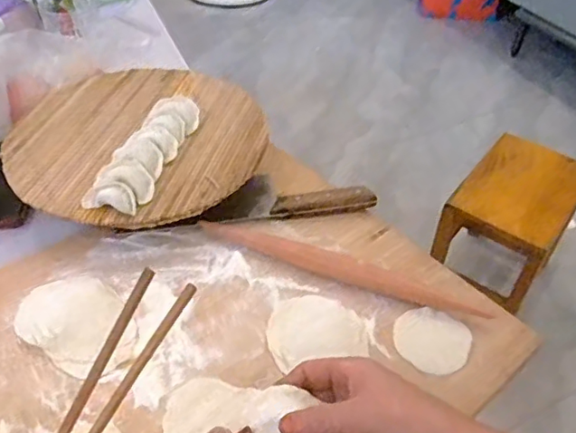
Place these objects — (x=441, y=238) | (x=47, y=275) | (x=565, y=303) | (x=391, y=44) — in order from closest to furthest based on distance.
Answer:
(x=47, y=275)
(x=441, y=238)
(x=565, y=303)
(x=391, y=44)

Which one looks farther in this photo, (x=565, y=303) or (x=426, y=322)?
(x=565, y=303)

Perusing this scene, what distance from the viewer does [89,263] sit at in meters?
0.611

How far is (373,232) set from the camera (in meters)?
0.654

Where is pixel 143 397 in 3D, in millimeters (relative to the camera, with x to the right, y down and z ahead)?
(-127, 158, 492)

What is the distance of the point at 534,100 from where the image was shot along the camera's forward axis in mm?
1804

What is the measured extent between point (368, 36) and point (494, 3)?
0.499 meters

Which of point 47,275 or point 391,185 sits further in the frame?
point 391,185

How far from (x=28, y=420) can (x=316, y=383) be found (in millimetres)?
256

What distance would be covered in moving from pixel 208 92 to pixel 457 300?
0.426 meters

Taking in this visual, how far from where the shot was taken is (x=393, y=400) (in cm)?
35.6

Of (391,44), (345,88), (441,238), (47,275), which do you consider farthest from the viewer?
(391,44)

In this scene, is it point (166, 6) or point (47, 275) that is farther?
point (166, 6)

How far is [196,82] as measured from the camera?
2.560 ft

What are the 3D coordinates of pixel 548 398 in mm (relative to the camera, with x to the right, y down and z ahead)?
(505, 351, 1087)

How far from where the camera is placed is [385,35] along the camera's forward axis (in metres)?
2.174

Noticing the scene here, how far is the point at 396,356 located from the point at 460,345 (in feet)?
0.206

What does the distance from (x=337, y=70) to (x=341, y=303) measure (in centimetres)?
154.2

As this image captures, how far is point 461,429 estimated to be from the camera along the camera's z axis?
34.8 centimetres

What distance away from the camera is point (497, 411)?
41.97 inches

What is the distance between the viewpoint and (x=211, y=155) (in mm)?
670

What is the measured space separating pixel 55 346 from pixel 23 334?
3.5 cm

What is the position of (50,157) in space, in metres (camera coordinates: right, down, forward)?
(-0.282, -0.070, 0.665)
